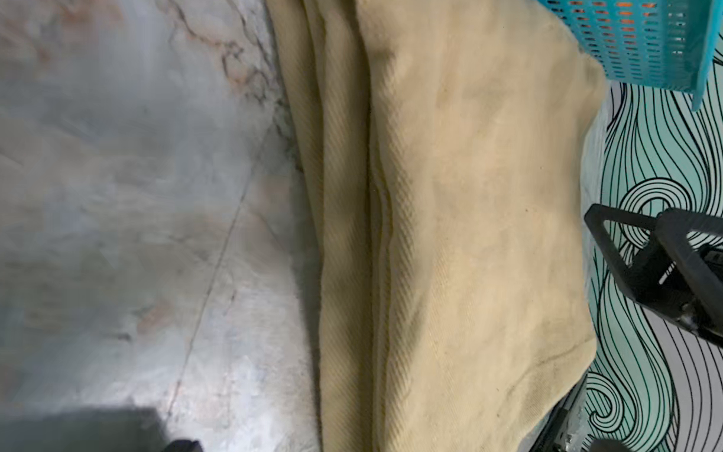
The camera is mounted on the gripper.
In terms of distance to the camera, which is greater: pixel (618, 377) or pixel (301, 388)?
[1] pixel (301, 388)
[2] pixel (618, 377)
[2]
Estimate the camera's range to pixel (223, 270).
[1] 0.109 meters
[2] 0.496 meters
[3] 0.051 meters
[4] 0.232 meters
[1]
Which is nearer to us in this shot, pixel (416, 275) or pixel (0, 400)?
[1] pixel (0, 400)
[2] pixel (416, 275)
[1]
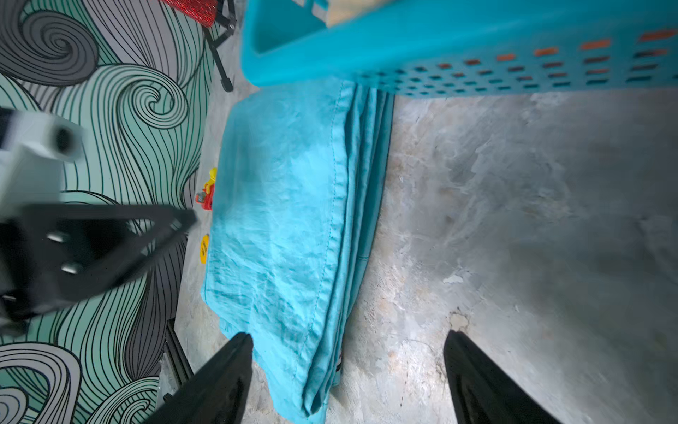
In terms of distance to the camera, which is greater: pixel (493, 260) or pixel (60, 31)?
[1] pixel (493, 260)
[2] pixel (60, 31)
[2]
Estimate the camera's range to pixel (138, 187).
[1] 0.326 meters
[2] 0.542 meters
[2]
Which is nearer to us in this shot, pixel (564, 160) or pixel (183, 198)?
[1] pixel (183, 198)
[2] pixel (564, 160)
[2]
